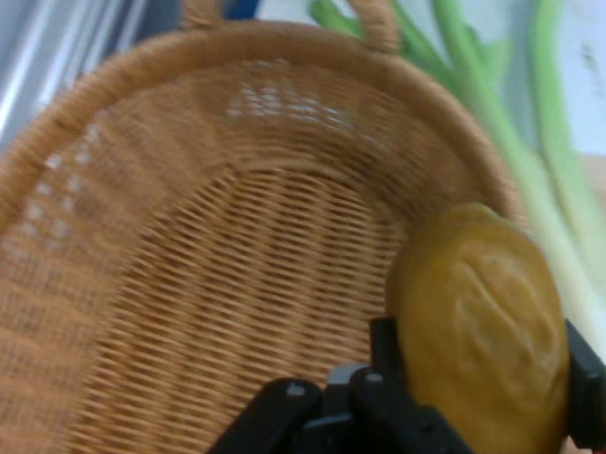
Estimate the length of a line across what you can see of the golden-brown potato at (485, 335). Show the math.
True size ≈ 3.9 cm
Endpoints: (402, 358), (563, 315)
Size in the image = √((563 - 402)² + (358 - 315)²) = 167 px
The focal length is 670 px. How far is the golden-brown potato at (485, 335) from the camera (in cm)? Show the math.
Depth = focal length × true size / size in the image = 670 × 3.9 / 167 = 15.6 cm
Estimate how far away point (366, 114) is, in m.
0.371
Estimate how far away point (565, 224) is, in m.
0.342
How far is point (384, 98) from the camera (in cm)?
36.0
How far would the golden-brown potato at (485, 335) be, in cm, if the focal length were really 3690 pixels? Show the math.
Depth = focal length × true size / size in the image = 3690 × 3.9 / 167 = 86.2 cm
